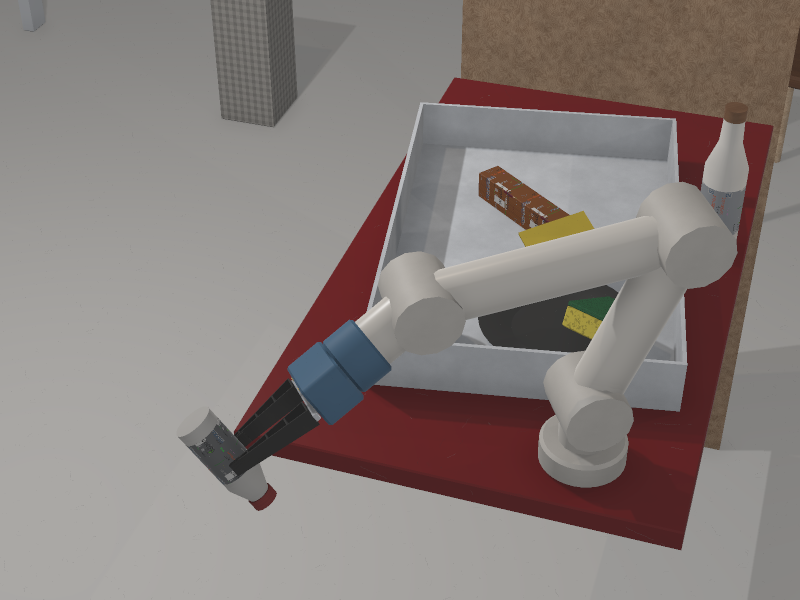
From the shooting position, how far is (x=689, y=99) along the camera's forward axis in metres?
2.361

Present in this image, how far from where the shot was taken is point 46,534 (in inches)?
103.09

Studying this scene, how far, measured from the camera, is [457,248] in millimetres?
1968

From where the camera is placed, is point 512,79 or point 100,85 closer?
point 512,79

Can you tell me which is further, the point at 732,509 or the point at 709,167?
the point at 732,509

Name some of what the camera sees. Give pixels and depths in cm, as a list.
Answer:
- bottle (222,454): 147.5 cm

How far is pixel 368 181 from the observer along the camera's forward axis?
11.874ft

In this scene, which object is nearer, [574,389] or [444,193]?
[574,389]

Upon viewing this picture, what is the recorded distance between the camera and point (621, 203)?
6.758 ft

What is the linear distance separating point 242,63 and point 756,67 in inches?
71.13

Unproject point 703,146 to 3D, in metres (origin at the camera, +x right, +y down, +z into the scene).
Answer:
(0.489, -0.247, 2.197)

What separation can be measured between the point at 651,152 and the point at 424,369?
66.1 cm

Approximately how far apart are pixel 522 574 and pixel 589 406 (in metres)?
1.092

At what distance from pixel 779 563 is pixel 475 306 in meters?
1.338

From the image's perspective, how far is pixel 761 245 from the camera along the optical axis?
3.377m

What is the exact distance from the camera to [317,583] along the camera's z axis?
2.519 metres

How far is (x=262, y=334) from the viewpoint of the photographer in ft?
10.185

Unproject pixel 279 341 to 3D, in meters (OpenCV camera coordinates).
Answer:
(-0.272, 0.094, 3.084)
